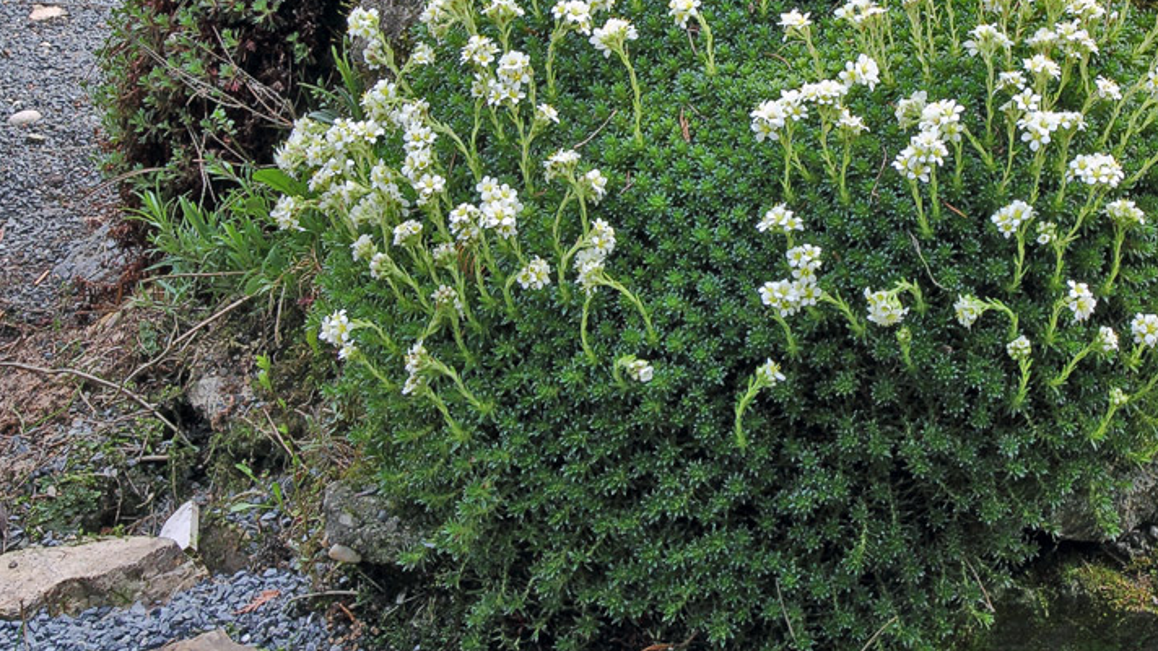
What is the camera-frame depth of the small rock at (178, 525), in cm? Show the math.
Opposite edges: (188, 500), (187, 550)
Physical span across the line of sight: about 13.5 cm
Span in pixels = sqrt((188 - 187)^2 + (550 - 500)^2) = 50 px
Focal length: about 1260 px
Depth = focal length * physical span / span in pixels = 1260 * 13.5 / 50 = 340.2 cm
